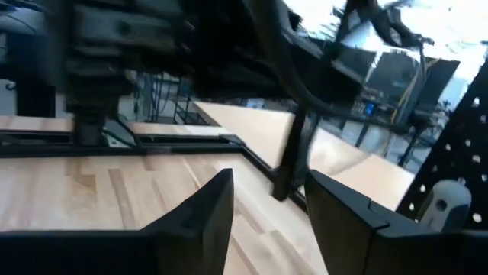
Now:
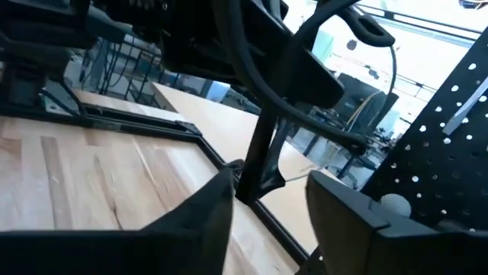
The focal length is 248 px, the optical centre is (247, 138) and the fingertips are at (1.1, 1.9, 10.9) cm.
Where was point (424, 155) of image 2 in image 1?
[482, 131]
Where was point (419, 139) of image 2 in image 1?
[474, 114]
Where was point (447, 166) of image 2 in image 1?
out of view
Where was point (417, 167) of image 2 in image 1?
[476, 146]
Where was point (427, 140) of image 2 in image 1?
[483, 113]
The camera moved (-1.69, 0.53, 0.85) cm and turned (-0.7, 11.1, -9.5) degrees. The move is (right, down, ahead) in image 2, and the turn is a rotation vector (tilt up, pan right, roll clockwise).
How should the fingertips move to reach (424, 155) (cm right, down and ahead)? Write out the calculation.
In image 1: (482, 131)
Lens distortion: small
With the camera's turn undone = (482, 131) rotated by (0.7, -11.1, 9.5) degrees = (403, 159)
Shift in x = 403 - 424 = -21 px
Pixels from centre = 403 - 247 = 156 px
Depth = (focal length * move right - pixels from centre * move ahead) / shift = (248 * (-1.69) - 156 * 0.85) / (-21) = (-419.12 - 132.6) / (-21) = -551.72 / (-21) = 26.3 cm
Right of the camera: about 19.0 cm
Down from the camera: about 1.8 cm
Offset = (right, down, depth) - fingertips = (19.0, 1.8, 26.3) - (1.1, 1.9, 10.9) = (17.9, -0.1, 15.4) cm
If I closed now, would that point be between the fingertips? no
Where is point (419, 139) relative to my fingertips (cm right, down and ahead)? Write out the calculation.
In image 1: (474, 114)
Lens distortion: small
With the camera's turn undone = (474, 114) rotated by (0.7, -11.1, 9.5) degrees = (399, 143)
Shift in x = 399 - 419 = -20 px
Pixels from centre = 399 - 247 = 152 px
Depth = (focal length * move right - pixels from centre * move ahead) / shift = (248 * (-1.69) - 152 * 0.85) / (-20) = (-419.12 - 129.2) / (-20) = -548.32 / (-20) = 27.4 cm
Right of the camera: about 19.3 cm
Down from the camera: about 0.1 cm
Offset = (right, down, depth) - fingertips = (19.3, 0.1, 27.4) - (1.1, 1.9, 10.9) = (18.2, -1.8, 16.5) cm
If I closed now, would that point be between the fingertips? no
